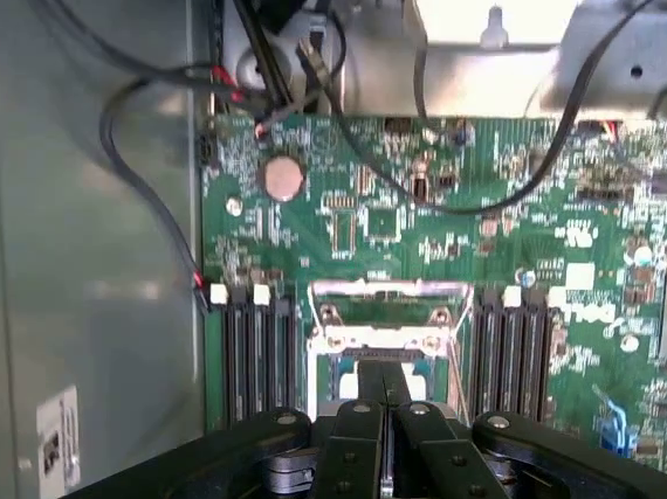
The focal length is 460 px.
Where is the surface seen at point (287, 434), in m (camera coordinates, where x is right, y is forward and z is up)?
(-0.010, 0.099, -0.040)

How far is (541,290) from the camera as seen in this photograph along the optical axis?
208 millimetres

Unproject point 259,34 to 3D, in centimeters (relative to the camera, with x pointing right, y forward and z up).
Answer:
(-3.6, 22.3, 10.4)

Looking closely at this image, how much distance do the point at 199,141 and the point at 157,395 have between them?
0.380ft

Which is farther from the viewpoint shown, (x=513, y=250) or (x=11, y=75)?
(x=513, y=250)

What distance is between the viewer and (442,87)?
0.752ft

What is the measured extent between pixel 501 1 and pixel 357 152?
8.7cm

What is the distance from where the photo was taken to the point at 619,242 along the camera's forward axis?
21.9 cm

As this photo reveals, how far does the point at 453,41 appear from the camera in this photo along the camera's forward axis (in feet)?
0.445

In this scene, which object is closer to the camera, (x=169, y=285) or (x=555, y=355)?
(x=169, y=285)

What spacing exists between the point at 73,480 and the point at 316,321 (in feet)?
0.402

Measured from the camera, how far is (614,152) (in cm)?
21.3

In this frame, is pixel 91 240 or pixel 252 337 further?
pixel 252 337

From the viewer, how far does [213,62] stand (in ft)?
0.766

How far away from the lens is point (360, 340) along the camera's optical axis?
0.751 ft

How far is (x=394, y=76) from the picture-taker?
23.1 centimetres

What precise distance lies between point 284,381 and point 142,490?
16.0 centimetres

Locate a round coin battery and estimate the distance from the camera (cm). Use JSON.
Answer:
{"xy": [283, 177], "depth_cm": 22.2}
